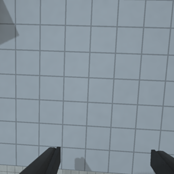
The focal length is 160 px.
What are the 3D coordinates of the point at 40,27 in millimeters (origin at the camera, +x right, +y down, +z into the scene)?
(-34, -44, 118)

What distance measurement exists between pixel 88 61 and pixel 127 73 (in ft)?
0.098

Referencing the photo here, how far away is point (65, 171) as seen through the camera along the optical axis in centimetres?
112.2

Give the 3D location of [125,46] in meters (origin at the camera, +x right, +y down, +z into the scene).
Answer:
(0.028, -0.029, 0.118)

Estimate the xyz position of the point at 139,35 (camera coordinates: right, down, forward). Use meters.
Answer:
(0.038, -0.036, 0.117)

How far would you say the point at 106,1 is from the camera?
0.378 ft

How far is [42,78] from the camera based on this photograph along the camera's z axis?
0.122 meters

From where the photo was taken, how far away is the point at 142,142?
0.126m

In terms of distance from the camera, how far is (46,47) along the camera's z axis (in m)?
0.120

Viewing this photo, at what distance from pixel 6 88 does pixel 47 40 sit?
0.161 ft

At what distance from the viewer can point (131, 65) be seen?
0.119 meters

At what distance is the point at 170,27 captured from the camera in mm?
116

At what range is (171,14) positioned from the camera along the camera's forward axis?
0.377 ft

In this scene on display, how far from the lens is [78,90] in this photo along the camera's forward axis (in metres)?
0.123

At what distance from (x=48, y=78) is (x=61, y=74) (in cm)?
1.1

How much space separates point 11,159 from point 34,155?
20 mm
